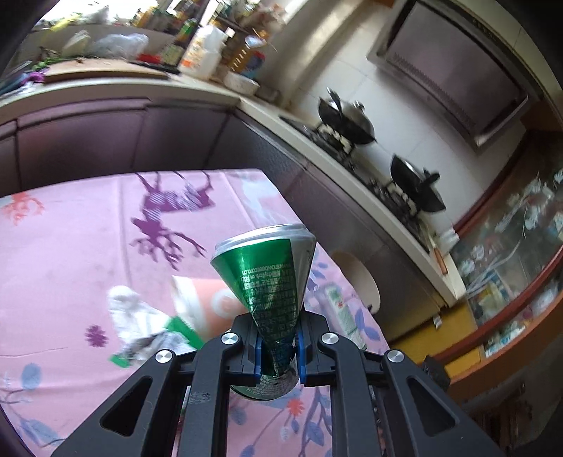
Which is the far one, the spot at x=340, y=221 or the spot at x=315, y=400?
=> spot at x=340, y=221
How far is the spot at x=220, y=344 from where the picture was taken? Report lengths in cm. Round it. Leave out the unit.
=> 7
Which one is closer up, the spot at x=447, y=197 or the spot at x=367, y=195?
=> spot at x=367, y=195
